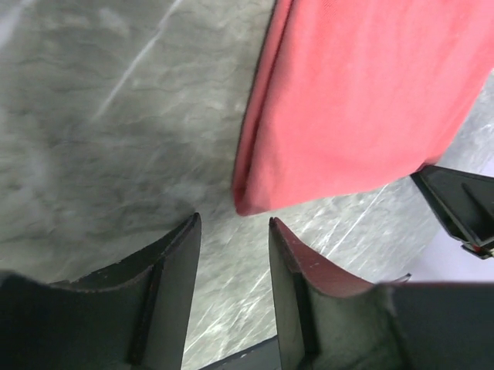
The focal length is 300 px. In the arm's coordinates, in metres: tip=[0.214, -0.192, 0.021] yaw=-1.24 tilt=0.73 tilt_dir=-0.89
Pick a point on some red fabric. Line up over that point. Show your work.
Red fabric: at (367, 85)
Spot straight below the gripper: (217, 208)
Gap right in the picture ≈ 0.094 m
Gap up in the picture ≈ 0.048 m
Picture right, in the arm's axes = (cos(yaw), sin(yaw)) = (cos(-1.24), sin(-1.24)) = (0.325, -0.946)
Picture up, in the arm's axes = (-sin(yaw), cos(yaw)) = (0.946, 0.325)
Move = gap right × picture right + gap up × picture up = 0.094 × (0.325, -0.946) + 0.048 × (0.946, 0.325) = (0.076, -0.073) m
New position = tip + move = (0.214, -0.192) + (0.076, -0.073) = (0.290, -0.265) m
Length of the move = √(0.076² + (-0.073)²) = 0.105 m
Already lined up (within 0.02 m)? 0.105 ≥ 0.02, so no
